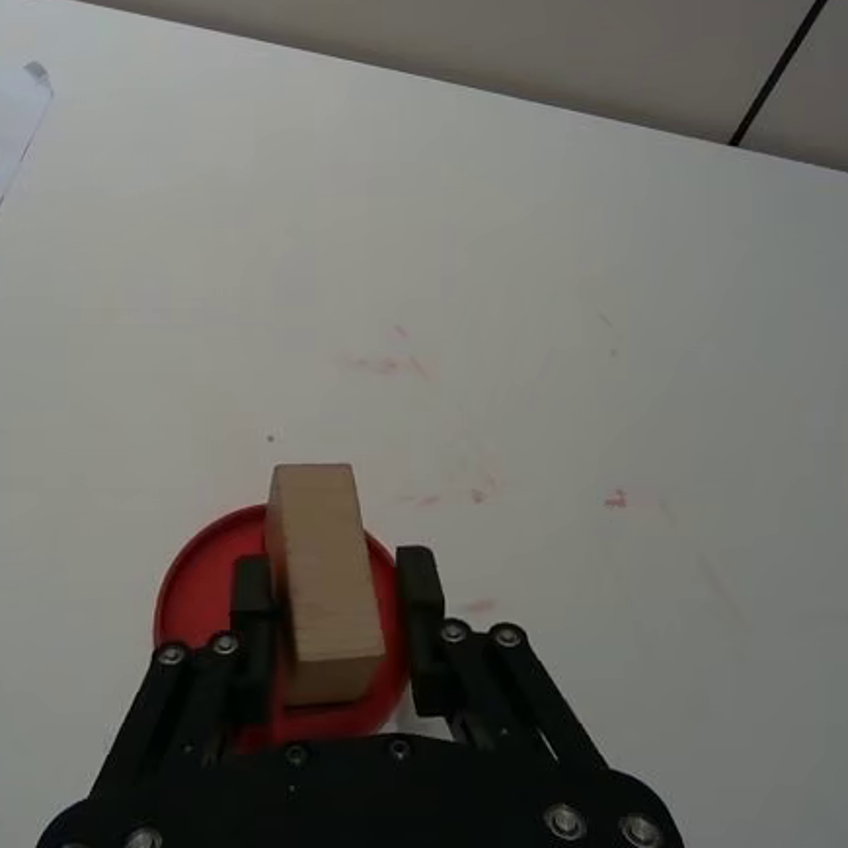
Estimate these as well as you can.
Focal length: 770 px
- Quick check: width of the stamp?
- about 21 millimeters
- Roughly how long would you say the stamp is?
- about 52 millimeters
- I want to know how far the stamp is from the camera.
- about 164 millimeters
